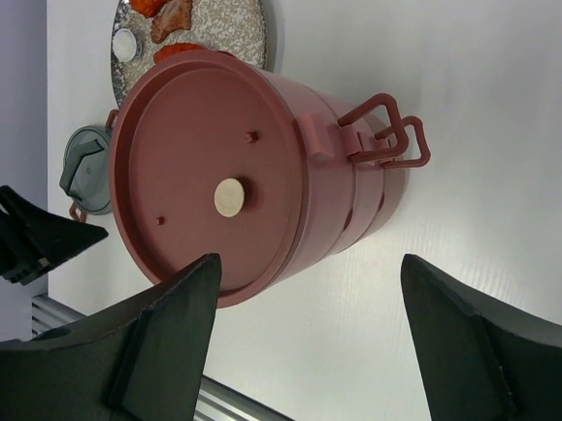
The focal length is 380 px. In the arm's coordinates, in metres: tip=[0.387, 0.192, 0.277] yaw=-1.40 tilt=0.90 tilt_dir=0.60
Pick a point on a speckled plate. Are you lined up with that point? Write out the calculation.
Speckled plate: at (229, 22)
Where the gripper would land if lowered vertically: (433, 212)
Gap right in the image ≈ -0.241 m
Gap up in the image ≈ 0.227 m
Image right, in the arm's axes = (cos(yaw), sin(yaw)) = (cos(-1.40), sin(-1.40)) = (0.170, -0.985)
Image up, in the arm's axes = (-sin(yaw), cos(yaw)) = (0.985, 0.170)
Move = gap right × image right + gap up × image up = -0.241 × (0.170, -0.985) + 0.227 × (0.985, 0.170) = (0.183, 0.276) m
New position = tip + move = (0.387, 0.192) + (0.183, 0.276) = (0.570, 0.468) m
Distance to move = √(0.183² + 0.276²) = 0.331 m
Lined up (within 0.02 m)? 0.331 ≥ 0.02, so no
